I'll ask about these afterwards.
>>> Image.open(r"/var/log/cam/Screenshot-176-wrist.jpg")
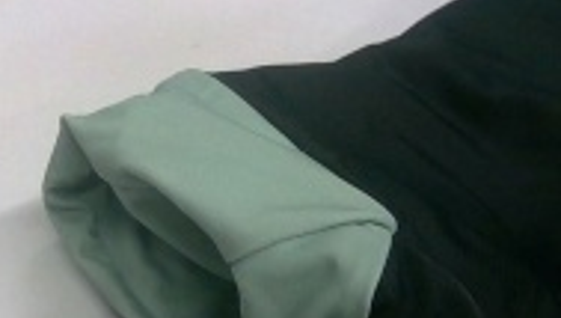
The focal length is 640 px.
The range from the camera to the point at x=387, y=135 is 26.8 centimetres.
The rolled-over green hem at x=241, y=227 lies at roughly 15.2 centimetres from the camera.
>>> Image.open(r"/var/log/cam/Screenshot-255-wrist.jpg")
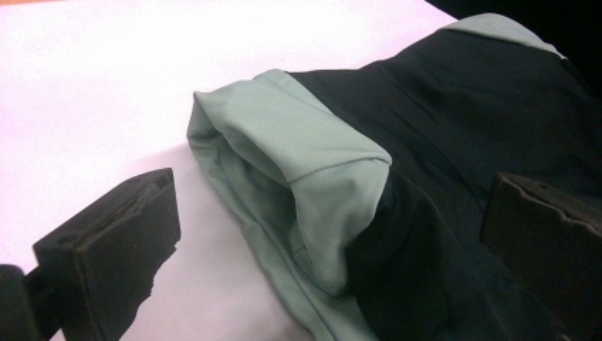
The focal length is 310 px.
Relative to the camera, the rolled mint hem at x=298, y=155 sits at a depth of 12.1 centimetres.
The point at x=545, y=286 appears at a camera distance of 6.9 centimetres.
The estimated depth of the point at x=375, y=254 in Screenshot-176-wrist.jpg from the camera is 15.3 centimetres.
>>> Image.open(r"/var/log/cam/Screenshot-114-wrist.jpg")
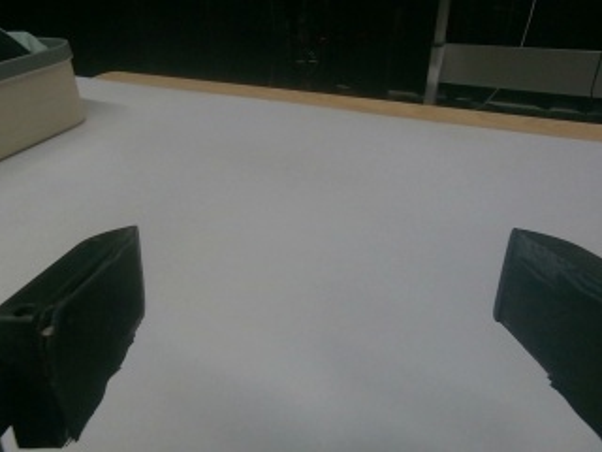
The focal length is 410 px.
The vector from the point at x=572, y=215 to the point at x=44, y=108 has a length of 49.9 centimetres.
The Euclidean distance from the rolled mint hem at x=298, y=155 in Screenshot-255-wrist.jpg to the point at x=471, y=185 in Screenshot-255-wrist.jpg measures 14.3 centimetres.
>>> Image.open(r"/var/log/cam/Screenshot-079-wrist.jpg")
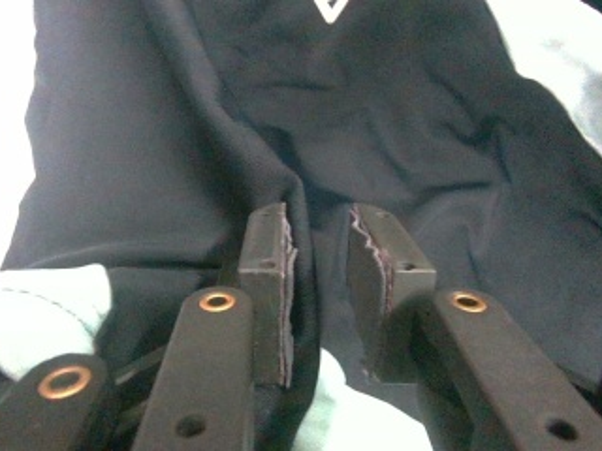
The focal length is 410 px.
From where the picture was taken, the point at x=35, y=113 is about 15.9 centimetres away.
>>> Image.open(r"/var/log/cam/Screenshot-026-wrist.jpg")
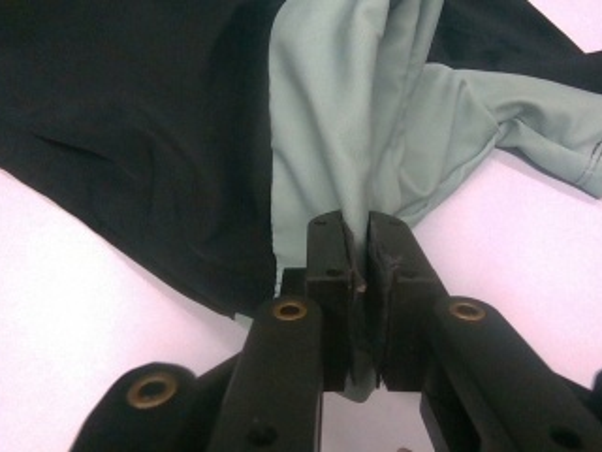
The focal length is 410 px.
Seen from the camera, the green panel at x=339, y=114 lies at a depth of 10.7 centimetres.
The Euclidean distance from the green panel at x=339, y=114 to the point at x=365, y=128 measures 0.8 centimetres.
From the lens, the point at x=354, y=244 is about 9.9 centimetres away.
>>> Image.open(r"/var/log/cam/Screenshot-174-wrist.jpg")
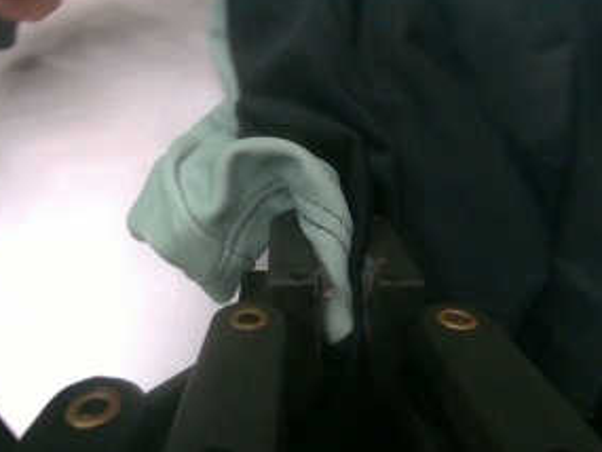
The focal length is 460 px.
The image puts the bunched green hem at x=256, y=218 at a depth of 11.3 centimetres.
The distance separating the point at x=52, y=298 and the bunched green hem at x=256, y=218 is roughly 10.8 centimetres.
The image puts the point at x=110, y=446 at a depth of 5.2 centimetres.
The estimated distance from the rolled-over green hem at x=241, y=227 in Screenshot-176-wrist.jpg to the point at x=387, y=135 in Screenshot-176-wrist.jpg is 12.9 centimetres.
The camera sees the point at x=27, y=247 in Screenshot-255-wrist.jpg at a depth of 13.7 centimetres.
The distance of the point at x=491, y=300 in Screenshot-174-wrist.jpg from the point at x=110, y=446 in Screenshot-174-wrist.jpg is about 11.9 centimetres.
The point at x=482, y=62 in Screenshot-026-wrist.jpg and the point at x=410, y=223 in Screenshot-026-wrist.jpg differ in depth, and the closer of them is the point at x=410, y=223 in Screenshot-026-wrist.jpg.
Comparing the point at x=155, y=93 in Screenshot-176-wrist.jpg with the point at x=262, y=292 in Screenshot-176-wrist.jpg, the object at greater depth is the point at x=155, y=93 in Screenshot-176-wrist.jpg.
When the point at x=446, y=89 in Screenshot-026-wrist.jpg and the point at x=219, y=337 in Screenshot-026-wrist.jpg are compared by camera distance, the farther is the point at x=446, y=89 in Screenshot-026-wrist.jpg.
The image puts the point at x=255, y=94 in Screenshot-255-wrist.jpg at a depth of 14.4 centimetres.
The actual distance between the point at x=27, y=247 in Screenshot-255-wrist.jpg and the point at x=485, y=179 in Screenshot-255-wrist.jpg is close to 25.9 centimetres.
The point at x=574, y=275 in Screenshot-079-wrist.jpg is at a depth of 19.8 centimetres.
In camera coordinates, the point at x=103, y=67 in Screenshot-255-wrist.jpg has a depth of 22.3 centimetres.
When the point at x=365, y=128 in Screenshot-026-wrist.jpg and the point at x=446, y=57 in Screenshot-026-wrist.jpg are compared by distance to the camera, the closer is the point at x=365, y=128 in Screenshot-026-wrist.jpg.
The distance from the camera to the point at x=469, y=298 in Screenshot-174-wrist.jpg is 14.2 centimetres.
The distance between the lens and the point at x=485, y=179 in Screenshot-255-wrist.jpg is 20.7 centimetres.
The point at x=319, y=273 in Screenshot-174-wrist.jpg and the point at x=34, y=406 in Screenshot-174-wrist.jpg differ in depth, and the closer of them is the point at x=319, y=273 in Screenshot-174-wrist.jpg.
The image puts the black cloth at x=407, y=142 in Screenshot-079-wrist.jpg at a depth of 19.7 centimetres.
